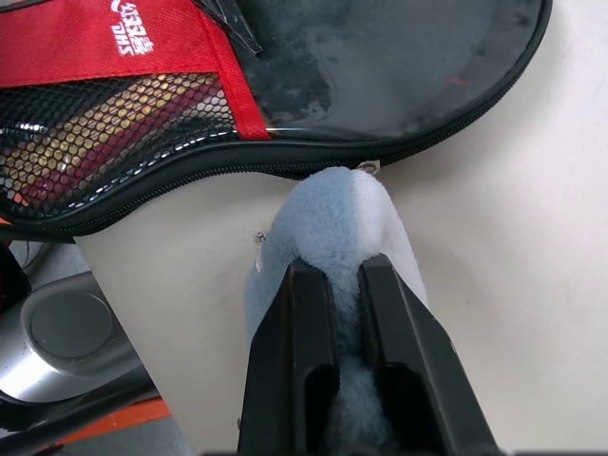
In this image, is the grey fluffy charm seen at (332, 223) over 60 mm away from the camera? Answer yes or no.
Yes.
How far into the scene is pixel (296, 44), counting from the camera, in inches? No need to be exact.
6 in.
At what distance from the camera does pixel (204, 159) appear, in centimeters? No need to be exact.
14 cm.
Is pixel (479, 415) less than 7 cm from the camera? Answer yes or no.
Yes.
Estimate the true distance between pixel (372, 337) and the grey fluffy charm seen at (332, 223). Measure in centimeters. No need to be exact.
3 cm.
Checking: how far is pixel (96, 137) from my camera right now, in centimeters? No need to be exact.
15 cm.
